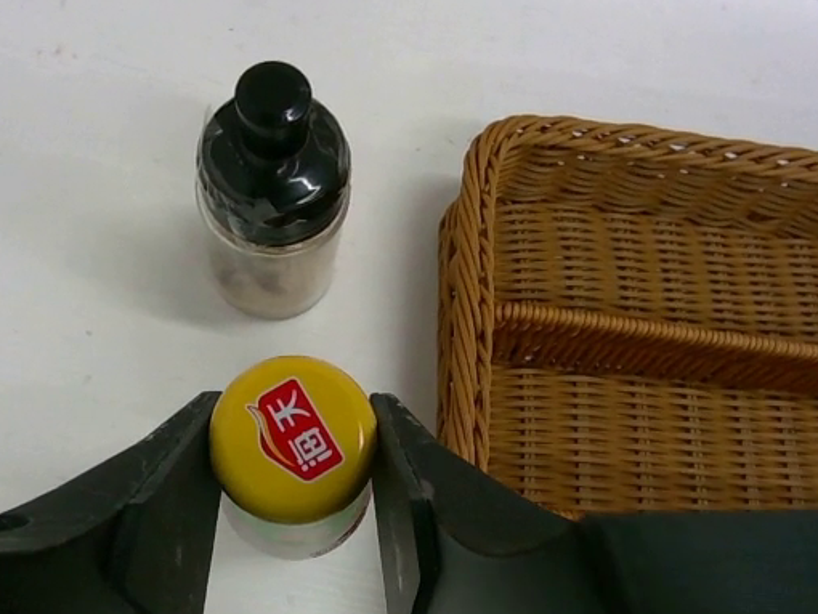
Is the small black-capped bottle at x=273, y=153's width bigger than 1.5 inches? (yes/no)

yes

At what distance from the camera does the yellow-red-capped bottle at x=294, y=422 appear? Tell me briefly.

That's 4.8 inches.

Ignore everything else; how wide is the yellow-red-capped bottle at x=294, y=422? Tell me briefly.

Around 1.2 inches across.

